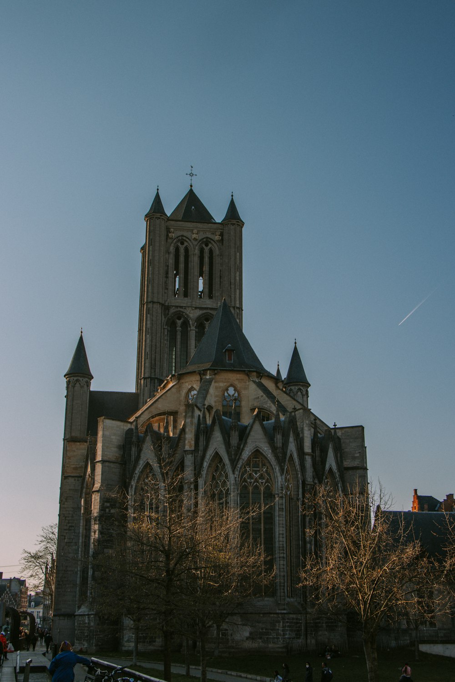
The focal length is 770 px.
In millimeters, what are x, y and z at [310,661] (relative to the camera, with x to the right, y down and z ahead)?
(3471, 13419, 31984)

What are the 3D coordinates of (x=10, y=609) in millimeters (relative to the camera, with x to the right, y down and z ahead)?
(-5831, 7214, 20578)

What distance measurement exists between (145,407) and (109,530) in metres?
9.69

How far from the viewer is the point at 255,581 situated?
3356 centimetres

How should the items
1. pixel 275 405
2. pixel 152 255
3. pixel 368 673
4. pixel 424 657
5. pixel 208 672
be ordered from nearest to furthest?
pixel 368 673 < pixel 208 672 < pixel 424 657 < pixel 275 405 < pixel 152 255

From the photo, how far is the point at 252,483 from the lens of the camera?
120 ft

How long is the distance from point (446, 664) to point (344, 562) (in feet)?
35.5

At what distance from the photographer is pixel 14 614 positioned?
18984 millimetres

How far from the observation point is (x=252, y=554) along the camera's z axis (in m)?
34.5

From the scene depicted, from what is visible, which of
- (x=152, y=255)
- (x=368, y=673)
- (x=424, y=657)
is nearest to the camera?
(x=368, y=673)

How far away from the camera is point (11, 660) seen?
3162 cm

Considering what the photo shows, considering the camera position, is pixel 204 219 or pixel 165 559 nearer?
pixel 165 559

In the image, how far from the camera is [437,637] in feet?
129

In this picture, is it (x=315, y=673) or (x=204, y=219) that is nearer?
(x=315, y=673)

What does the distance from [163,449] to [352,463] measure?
38.3 ft

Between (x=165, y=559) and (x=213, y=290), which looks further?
(x=213, y=290)

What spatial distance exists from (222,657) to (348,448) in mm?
14245

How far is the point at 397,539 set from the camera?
4556 cm

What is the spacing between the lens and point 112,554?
29.5 metres

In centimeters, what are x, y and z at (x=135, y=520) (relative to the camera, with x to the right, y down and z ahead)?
(-442, 867, 3688)

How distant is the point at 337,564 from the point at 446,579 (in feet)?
26.3

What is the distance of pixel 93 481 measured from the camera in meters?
42.2

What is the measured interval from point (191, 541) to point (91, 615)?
15895 mm
